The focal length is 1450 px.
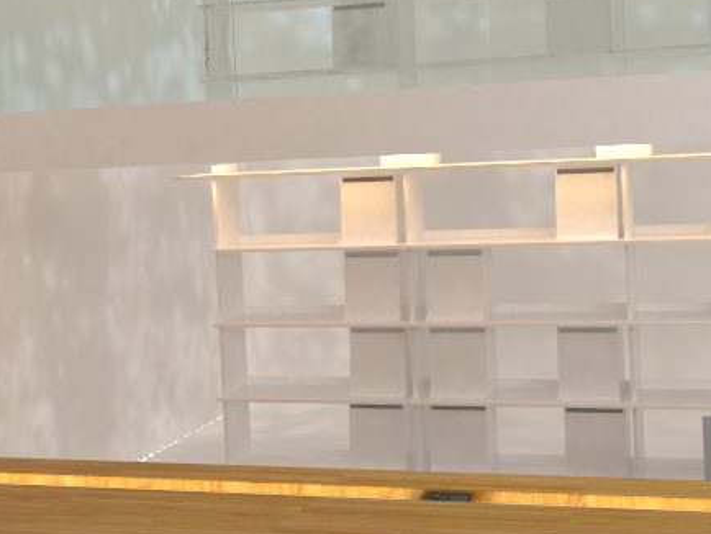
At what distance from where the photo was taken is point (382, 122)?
194 inches

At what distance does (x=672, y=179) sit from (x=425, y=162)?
4.18m

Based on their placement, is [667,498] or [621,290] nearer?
[667,498]

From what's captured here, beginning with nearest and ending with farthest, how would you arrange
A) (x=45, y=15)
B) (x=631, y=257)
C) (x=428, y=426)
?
(x=45, y=15) < (x=631, y=257) < (x=428, y=426)

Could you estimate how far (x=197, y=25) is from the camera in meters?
5.20

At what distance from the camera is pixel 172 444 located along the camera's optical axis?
9.27m

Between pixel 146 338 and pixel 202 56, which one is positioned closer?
pixel 202 56

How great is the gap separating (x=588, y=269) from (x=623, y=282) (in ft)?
0.80

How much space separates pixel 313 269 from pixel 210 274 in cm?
98

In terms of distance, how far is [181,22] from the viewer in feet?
17.1

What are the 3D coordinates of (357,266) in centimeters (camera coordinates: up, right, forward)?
(1, 1, 635)

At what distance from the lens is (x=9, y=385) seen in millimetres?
7243

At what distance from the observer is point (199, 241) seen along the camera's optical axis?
385 inches

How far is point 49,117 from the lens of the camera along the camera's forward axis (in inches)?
207

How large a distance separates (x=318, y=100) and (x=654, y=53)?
1.12 meters

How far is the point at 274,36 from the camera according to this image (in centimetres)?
512

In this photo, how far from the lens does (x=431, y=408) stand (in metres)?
6.33

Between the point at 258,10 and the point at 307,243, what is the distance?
5.25ft

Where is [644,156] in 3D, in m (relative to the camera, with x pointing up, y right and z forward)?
(0.45, 1.16, 5.97)

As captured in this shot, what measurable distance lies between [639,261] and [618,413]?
4.08 metres

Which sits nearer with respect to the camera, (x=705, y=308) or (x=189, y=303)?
(x=705, y=308)

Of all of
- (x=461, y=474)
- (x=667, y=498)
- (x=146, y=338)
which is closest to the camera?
(x=667, y=498)

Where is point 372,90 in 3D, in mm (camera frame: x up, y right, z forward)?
(613, 59, 5049)
